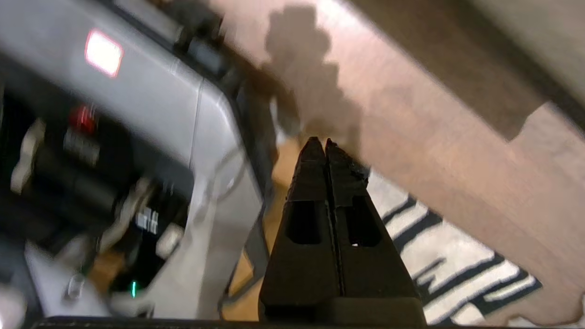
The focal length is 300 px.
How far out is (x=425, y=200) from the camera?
0.595 metres

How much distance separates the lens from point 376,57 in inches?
18.94

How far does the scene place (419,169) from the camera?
0.564 m

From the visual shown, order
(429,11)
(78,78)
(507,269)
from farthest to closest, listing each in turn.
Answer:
(507,269) → (429,11) → (78,78)

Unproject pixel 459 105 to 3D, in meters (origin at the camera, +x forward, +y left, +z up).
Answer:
(0.499, -0.280, 0.099)

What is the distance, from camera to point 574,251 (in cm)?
61.6

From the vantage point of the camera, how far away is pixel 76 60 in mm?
288

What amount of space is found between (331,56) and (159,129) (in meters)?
0.301

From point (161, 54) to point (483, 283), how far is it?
785mm

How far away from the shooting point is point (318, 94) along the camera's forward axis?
1.703 feet

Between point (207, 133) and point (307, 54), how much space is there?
26.0cm

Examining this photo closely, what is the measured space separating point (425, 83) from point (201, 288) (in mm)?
459

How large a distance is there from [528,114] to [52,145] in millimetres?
693

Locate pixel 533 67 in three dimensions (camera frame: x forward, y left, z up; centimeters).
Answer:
(45.8, -37.2, 15.0)

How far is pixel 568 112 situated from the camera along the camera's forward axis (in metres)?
0.485

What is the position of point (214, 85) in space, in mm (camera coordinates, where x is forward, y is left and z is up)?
(292, 75, 76)

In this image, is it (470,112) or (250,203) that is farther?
(470,112)

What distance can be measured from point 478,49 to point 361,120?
206 mm

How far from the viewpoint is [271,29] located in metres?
0.481

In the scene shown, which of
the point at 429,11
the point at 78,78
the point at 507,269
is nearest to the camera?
the point at 78,78

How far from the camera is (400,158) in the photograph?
1.834ft

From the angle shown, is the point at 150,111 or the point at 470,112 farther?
the point at 470,112

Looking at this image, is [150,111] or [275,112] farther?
[275,112]
